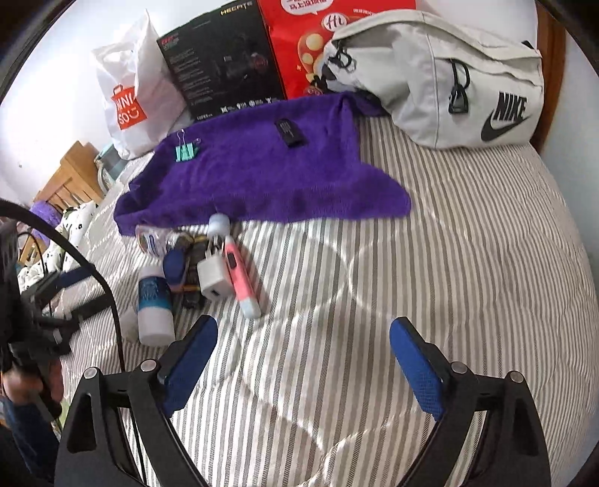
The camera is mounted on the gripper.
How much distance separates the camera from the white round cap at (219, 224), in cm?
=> 21.5
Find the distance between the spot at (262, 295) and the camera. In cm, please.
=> 18.9
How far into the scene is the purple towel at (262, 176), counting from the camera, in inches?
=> 10.2
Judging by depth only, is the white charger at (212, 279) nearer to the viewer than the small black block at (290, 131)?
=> yep
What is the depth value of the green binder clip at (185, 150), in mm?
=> 316
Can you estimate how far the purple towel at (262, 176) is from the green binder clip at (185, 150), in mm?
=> 177
